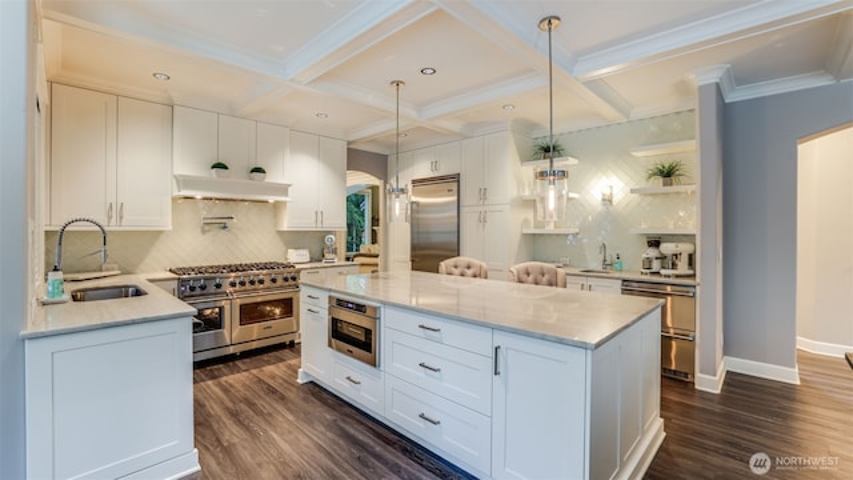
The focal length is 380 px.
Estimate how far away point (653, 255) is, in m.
3.94
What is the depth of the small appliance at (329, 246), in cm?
535.2
